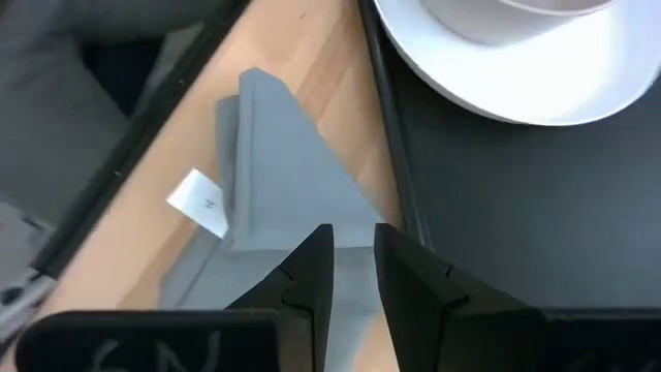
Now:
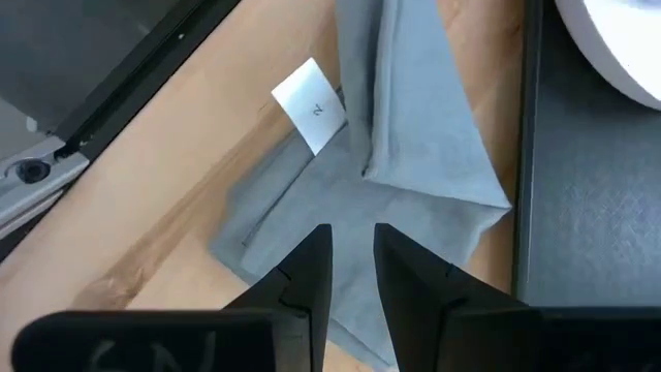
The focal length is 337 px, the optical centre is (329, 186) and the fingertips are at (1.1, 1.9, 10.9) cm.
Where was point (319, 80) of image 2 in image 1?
[205, 182]
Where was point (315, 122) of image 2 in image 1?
[210, 214]
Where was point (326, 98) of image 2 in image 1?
[215, 194]
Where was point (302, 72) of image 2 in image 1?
[189, 180]
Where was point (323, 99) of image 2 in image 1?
[212, 196]
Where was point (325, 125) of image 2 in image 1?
[220, 214]
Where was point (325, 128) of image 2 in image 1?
[221, 217]
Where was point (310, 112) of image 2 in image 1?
[203, 206]
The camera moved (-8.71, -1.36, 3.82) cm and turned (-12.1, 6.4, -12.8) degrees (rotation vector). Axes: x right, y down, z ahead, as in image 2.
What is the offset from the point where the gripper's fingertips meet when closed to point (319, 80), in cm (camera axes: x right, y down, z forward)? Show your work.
Match in image 1: (205, 182)
Lens distortion: small
Without the rotation = (205, 182) rotated by (12.1, -6.4, 12.8) degrees = (168, 73)
Parallax in x = 168 − 319 = -151 px
Pixels from centre = 168 − 329 = -161 px
Depth = (focal length × move right − pixels from centre × move ahead) / parallax = (337 × (-8.71) − (-161) × 3.82) / (-151) = (-2935.27 − (-615.02)) / (-151) = -2320.25 / (-151) = 15.4 cm
Right of the camera = (x − centre x) × depth / focal length = (319 − 329) × 15.4 / 337 = -0.5 cm
Down from the camera = (y − centre y) × depth / focal length = (80 − 186) × 15.4 / 337 = -4.8 cm
From the fingertips = (right, down, depth) − fingertips = (-0.5, -4.8, 15.4) − (1.1, 1.9, 10.9) = (-1.6, -6.7, 4.5) cm
Would the fingertips close on that exact spot? no
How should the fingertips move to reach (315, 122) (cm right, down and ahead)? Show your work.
Match in image 1: (210, 214)
Lens distortion: small
Without the rotation = (210, 214) rotated by (12.1, -6.4, 12.8) degrees = (169, 109)
Parallax in x = 169 − 315 = -146 px
Pixels from centre = 169 − 329 = -160 px
Depth = (focal length × move right − pixels from centre × move ahead) / parallax = (337 × (-8.71) − (-160) × 3.82) / (-146) = (-2935.27 − (-611.2)) / (-146) = -2324.07 / (-146) = 15.9 cm
Right of the camera = (x − centre x) × depth / focal length = (315 − 329) × 15.9 / 337 = -0.7 cm
Down from the camera = (y − centre y) × depth / focal length = (122 − 186) × 15.9 / 337 = -3.0 cm
From the fingertips = (right, down, depth) − fingertips = (-0.7, -3.0, 15.9) − (1.1, 1.9, 10.9) = (-1.8, -4.9, 5.0) cm
Would the fingertips close on that exact spot? no
